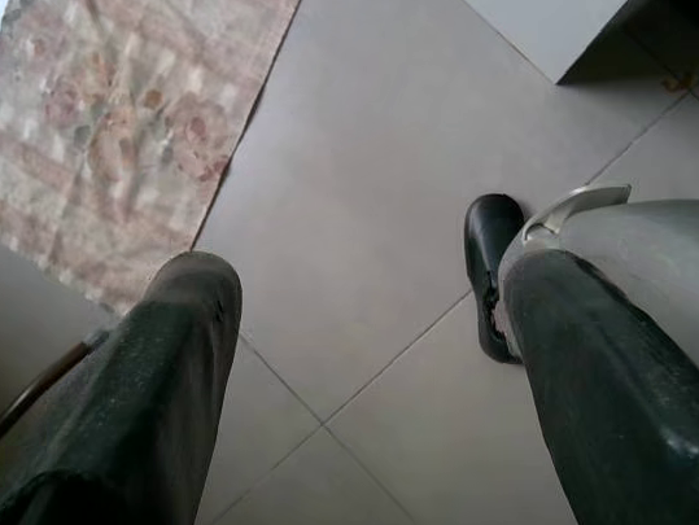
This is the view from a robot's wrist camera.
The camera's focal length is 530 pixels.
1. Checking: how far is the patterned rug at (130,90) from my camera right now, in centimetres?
69.0
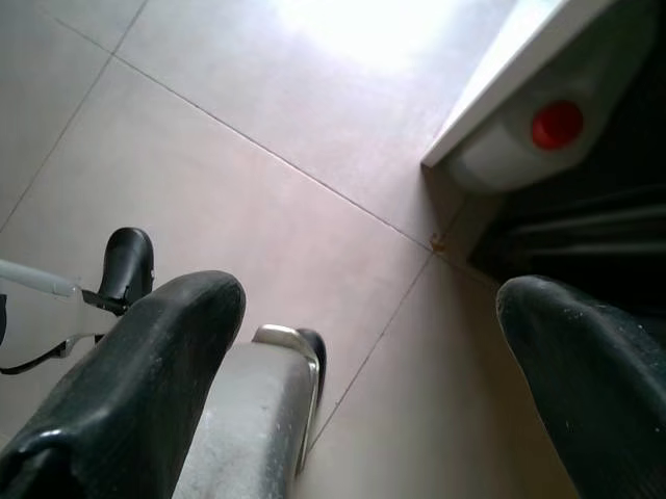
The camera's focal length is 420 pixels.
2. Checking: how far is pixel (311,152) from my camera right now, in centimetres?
64.2
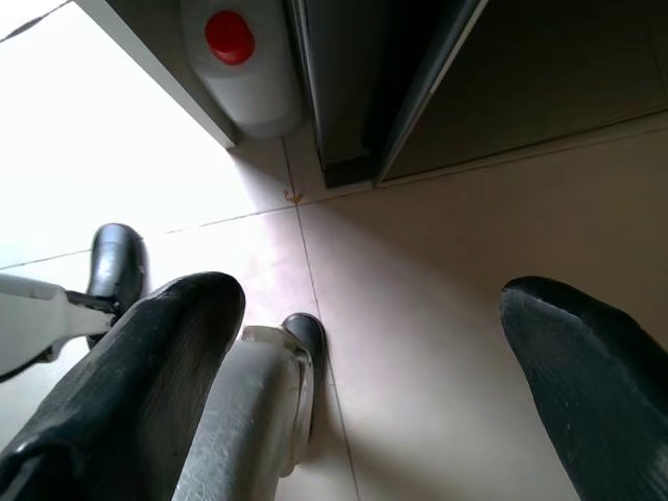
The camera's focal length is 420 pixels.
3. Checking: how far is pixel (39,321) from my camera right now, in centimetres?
41.3
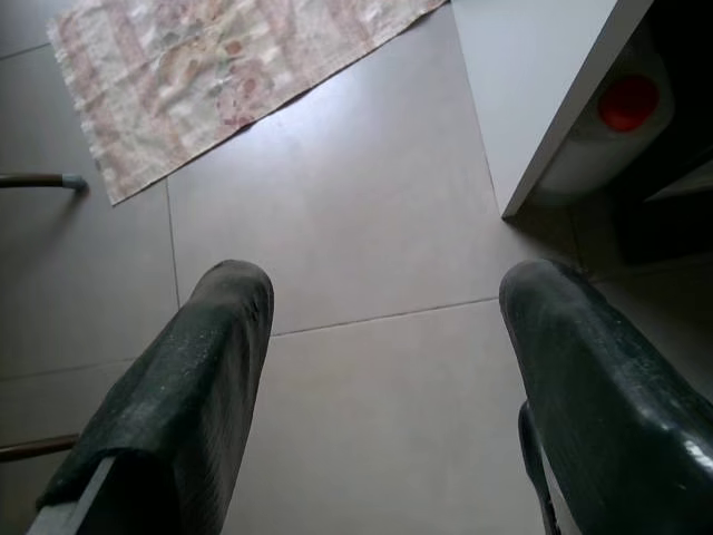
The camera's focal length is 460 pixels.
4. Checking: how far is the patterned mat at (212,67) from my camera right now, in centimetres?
73.1
